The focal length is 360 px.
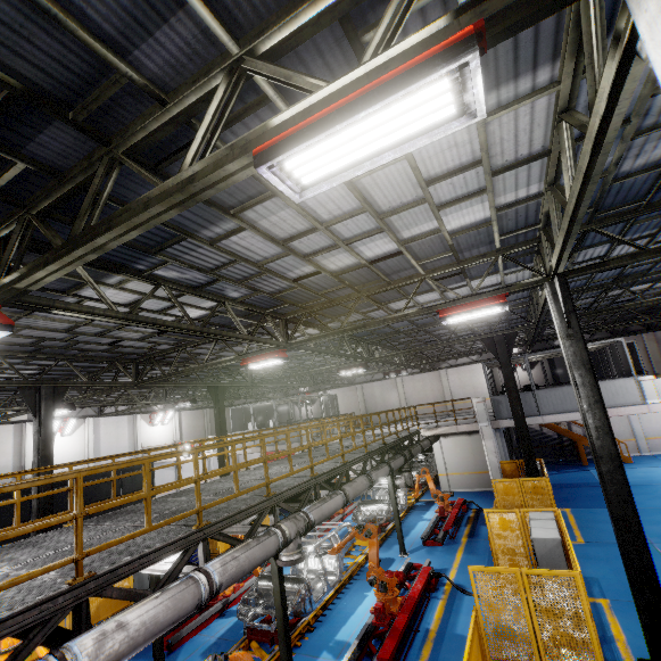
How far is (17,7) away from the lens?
110 inches

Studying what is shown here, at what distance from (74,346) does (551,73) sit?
14044 millimetres

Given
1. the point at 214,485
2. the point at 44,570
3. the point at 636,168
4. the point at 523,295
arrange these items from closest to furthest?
the point at 44,570 → the point at 636,168 → the point at 214,485 → the point at 523,295

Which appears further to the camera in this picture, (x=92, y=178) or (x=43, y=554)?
(x=43, y=554)

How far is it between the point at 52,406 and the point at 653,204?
17511 mm

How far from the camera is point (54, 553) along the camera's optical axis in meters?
5.74

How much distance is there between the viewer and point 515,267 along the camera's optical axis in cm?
1109

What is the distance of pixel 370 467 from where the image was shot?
13.1 m

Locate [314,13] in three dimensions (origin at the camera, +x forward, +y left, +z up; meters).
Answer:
(3.06, 0.14, 2.63)

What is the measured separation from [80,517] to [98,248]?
343 centimetres

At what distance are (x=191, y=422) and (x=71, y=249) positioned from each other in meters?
34.8

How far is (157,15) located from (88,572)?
6106mm

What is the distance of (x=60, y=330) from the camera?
33.5 ft

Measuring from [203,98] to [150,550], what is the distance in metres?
5.96

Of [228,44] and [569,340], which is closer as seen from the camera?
[228,44]

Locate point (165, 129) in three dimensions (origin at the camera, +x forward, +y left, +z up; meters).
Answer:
(3.93, 1.79, 2.18)

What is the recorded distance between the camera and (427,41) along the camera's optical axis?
8.27 ft

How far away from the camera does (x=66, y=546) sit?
6055 millimetres

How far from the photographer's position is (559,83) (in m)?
4.40

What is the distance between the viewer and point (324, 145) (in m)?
2.68

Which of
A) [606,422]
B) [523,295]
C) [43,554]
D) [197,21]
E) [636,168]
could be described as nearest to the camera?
[197,21]

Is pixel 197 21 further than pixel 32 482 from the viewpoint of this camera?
No

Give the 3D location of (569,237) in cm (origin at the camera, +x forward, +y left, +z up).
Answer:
(612, -390, 152)
